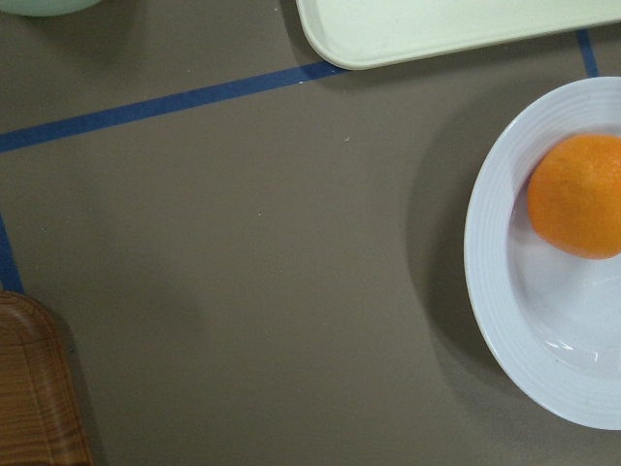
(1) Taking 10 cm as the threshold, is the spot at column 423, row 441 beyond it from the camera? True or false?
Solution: True.
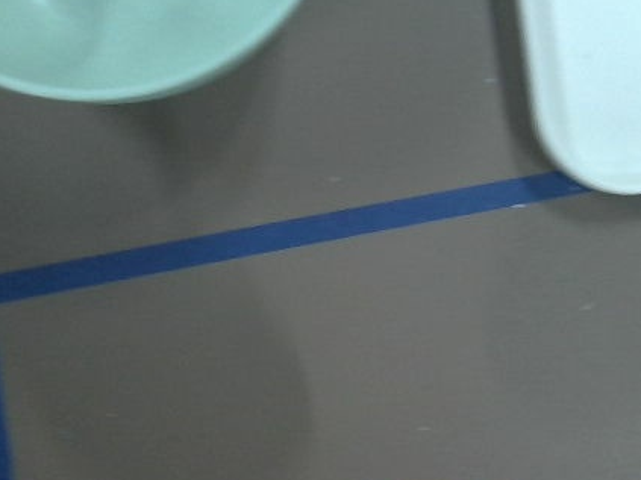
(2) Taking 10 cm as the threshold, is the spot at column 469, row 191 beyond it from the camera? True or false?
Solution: True.
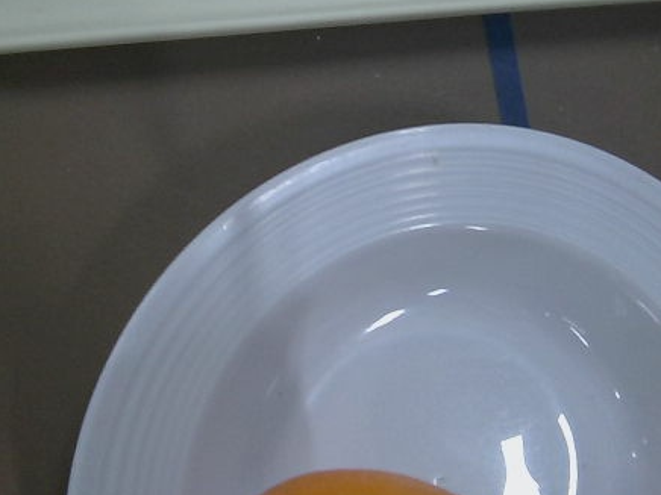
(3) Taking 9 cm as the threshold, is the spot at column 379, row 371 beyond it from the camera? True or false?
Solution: True.
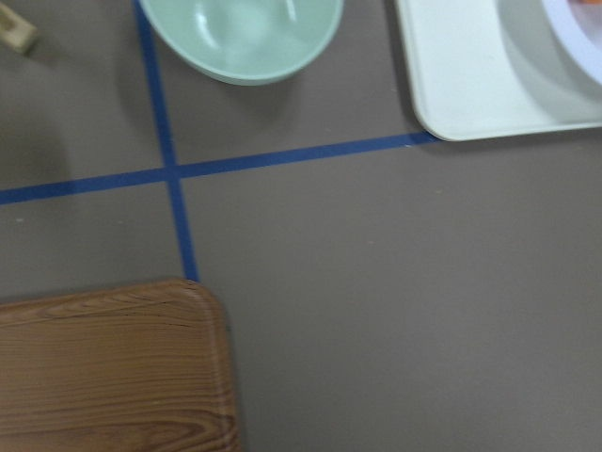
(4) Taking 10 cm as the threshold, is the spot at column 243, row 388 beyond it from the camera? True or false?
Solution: True.
